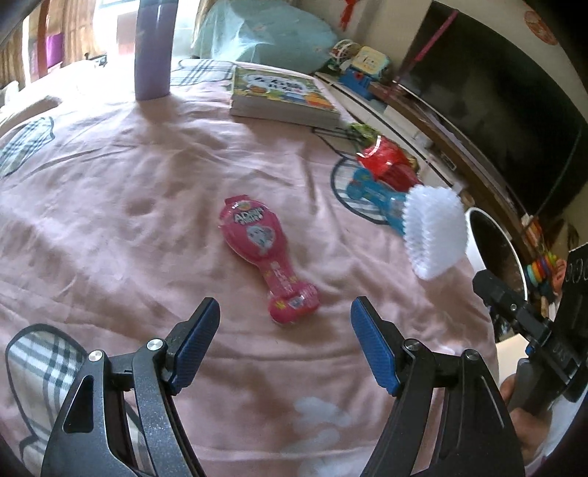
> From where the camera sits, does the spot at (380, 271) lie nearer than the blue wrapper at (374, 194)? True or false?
true
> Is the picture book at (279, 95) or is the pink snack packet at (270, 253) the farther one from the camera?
picture book
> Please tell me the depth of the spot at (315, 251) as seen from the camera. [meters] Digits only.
0.176
